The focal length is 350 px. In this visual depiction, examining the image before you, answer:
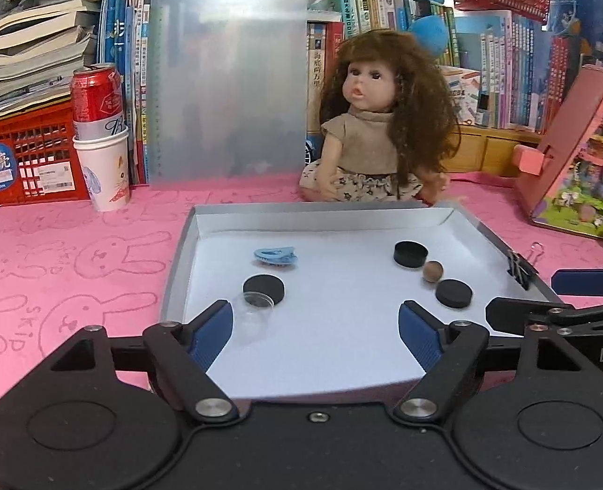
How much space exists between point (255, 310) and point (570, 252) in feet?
1.30

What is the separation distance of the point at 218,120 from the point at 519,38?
563 mm

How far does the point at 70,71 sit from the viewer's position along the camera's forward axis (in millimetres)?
338

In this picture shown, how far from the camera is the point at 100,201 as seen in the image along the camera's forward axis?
0.40m

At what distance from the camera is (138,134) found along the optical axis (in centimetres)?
43.2

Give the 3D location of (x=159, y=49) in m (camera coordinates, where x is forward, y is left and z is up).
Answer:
(0.396, 0.199, 0.262)

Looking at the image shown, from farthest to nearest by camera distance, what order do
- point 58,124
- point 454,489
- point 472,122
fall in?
1. point 472,122
2. point 58,124
3. point 454,489

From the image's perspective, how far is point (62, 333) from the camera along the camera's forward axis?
22.4 cm

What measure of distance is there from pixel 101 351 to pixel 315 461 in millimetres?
63

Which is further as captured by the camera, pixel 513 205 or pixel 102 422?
pixel 513 205

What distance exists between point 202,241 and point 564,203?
0.47 m

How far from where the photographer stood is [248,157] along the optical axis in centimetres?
47.9

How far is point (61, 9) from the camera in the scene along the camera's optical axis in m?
0.29

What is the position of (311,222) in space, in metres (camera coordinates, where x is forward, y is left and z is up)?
(0.369, -0.010, 0.024)

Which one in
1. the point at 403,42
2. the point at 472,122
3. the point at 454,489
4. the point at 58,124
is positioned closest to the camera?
the point at 454,489

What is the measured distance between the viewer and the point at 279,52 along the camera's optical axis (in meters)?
0.43

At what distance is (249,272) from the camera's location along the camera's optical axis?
1.008 feet

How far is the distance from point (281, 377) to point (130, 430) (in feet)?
0.57

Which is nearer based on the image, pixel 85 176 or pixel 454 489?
pixel 454 489

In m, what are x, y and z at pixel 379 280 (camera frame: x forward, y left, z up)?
(0.307, -0.069, -0.032)

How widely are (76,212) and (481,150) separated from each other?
0.64 meters

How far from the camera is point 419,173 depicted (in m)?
0.43
